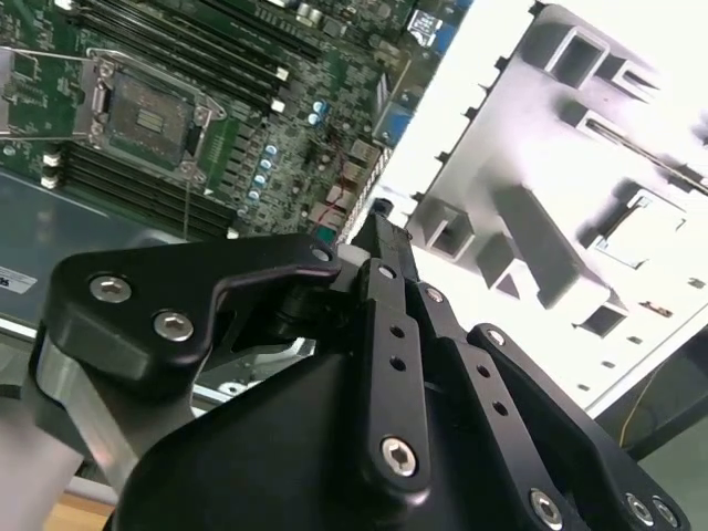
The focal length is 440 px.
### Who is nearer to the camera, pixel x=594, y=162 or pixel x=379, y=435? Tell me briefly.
Of pixel x=379, y=435 and pixel x=594, y=162, the one nearer the lens is pixel x=379, y=435.

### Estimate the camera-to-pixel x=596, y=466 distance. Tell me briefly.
Relative to the camera, pixel x=596, y=466 sits at a depth of 3.3 in.

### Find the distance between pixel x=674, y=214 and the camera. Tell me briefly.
Looking through the camera, pixel x=674, y=214 is about 14.0 in away.

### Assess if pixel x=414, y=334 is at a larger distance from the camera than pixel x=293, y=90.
no

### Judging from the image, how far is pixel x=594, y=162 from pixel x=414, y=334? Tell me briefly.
As the crow flies, pixel x=594, y=162 to pixel x=414, y=334 is 12.8 in.

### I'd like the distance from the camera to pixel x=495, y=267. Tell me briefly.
Pixel x=495, y=267 appears at a camera distance of 14.7 in.

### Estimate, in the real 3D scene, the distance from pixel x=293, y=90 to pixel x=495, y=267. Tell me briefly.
The actual distance between pixel x=293, y=90 and pixel x=495, y=267 is close to 8.5 in.

